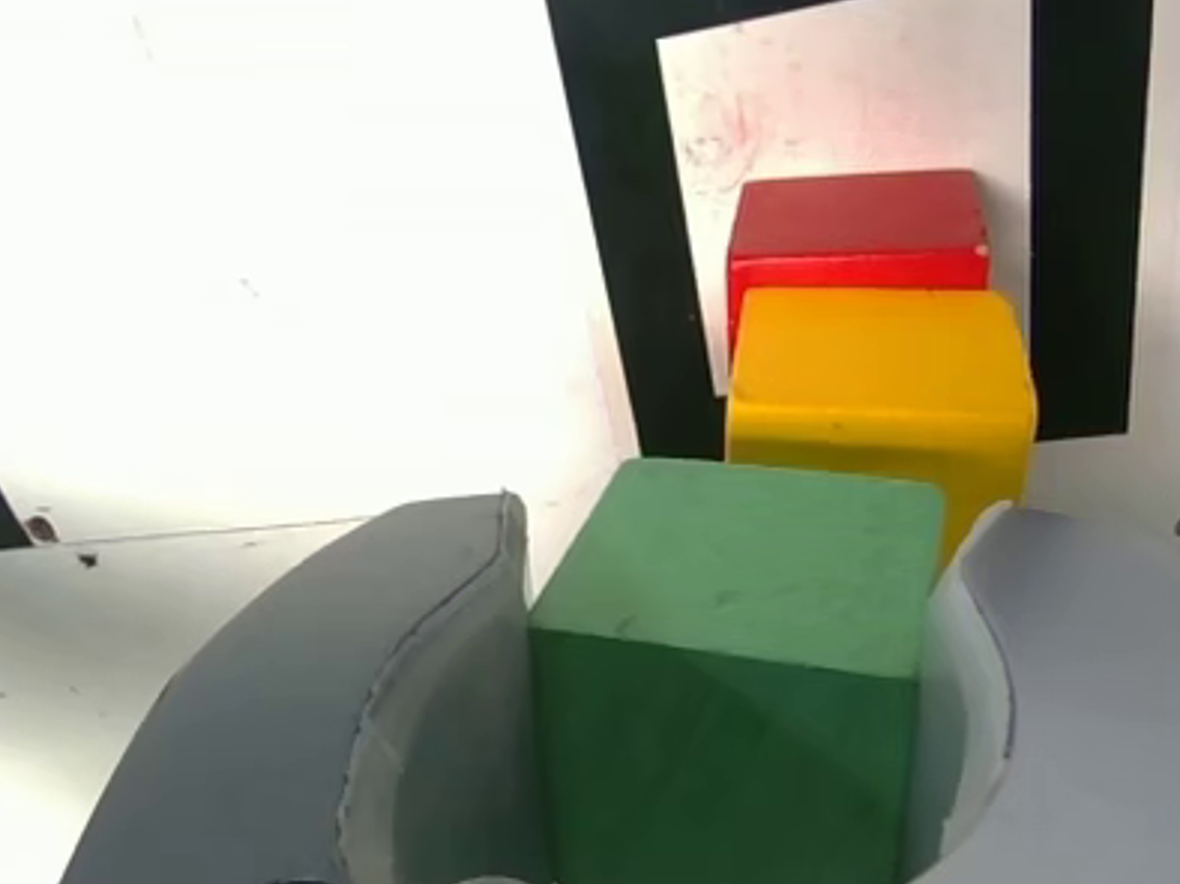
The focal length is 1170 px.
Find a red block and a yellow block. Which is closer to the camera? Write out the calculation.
Red block: pixel (852, 232), depth ≈ 18.8 cm
Yellow block: pixel (858, 382), depth ≈ 15.8 cm
Compare the depths: 15.8 < 18.8
Answer: yellow block
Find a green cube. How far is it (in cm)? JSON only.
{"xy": [726, 630], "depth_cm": 10.9}
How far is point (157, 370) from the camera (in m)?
0.271
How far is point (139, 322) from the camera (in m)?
0.264
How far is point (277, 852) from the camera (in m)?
0.078
